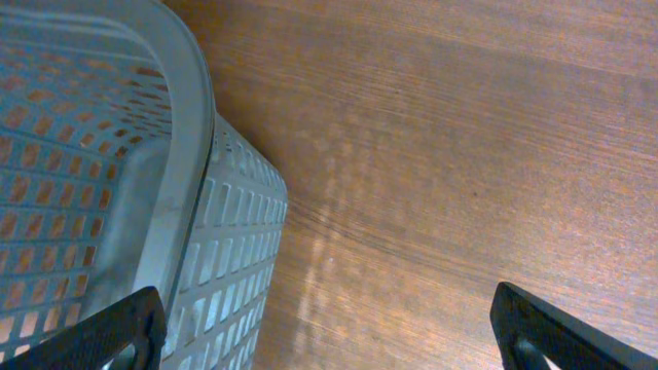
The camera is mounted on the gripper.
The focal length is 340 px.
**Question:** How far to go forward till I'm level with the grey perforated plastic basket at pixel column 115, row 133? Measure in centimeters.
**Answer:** 31.1 cm.

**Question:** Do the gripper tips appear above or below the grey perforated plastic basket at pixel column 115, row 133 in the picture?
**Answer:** The gripper tips appear below the grey perforated plastic basket at pixel column 115, row 133 in the picture.

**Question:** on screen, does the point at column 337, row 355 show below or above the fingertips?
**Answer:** The point at column 337, row 355 appears below the fingertips in the picture.

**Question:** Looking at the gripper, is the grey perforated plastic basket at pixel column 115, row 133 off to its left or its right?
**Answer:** Left for the grey perforated plastic basket at pixel column 115, row 133.

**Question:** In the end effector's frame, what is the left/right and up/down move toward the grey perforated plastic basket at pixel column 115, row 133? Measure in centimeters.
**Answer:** Aligning the claw with the grey perforated plastic basket at pixel column 115, row 133 in the tool frame takes 25.7 cm left and 4.5 cm down.

